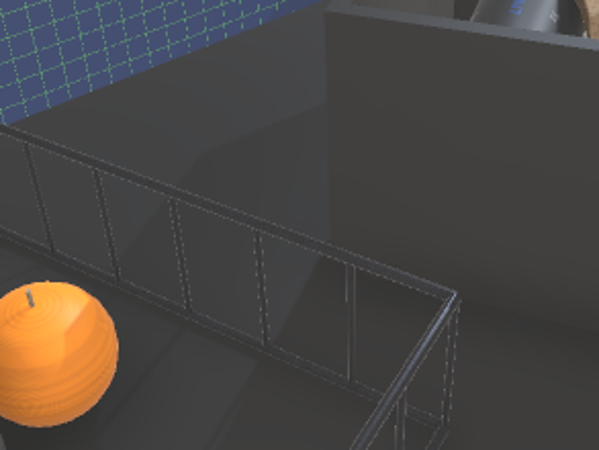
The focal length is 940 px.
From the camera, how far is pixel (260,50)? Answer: around 75.6 cm
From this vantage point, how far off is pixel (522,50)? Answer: around 42.2 cm
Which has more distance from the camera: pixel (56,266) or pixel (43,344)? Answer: pixel (56,266)
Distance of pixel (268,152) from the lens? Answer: around 64.8 cm
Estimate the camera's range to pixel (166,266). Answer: around 56.4 cm
